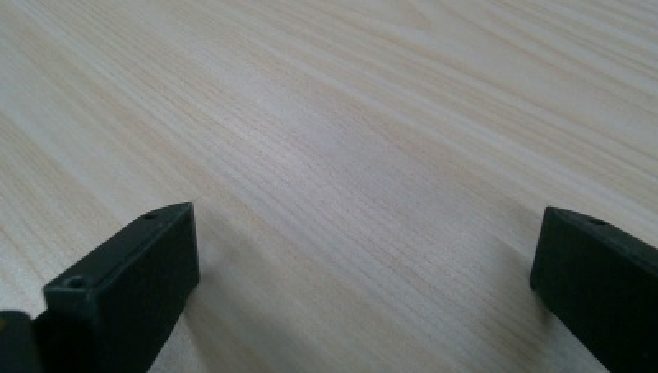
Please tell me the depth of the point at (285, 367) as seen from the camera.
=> Somewhere near 3.5 inches.
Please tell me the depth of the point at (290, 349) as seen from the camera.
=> Somewhere near 3.5 inches.
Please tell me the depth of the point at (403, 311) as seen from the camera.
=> Somewhere near 3.7 inches.
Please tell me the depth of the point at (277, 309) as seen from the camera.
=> Somewhere near 3.7 inches.
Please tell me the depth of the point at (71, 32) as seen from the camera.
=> Somewhere near 5.7 inches.
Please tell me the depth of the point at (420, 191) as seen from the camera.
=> Somewhere near 4.4 inches.
